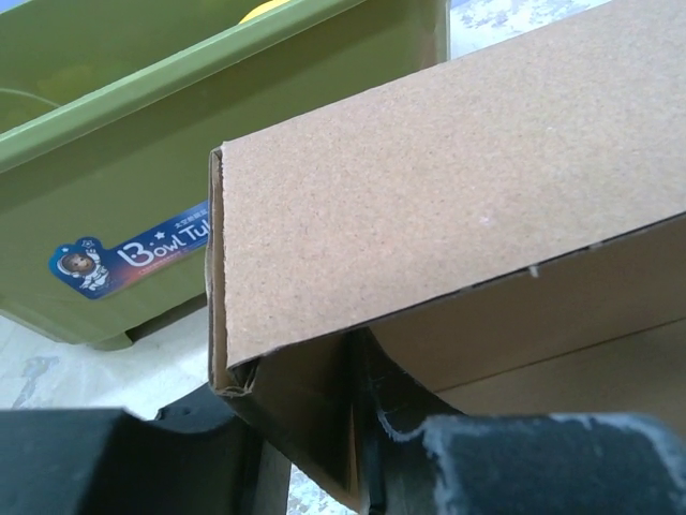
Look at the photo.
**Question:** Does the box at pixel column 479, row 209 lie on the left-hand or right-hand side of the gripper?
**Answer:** right

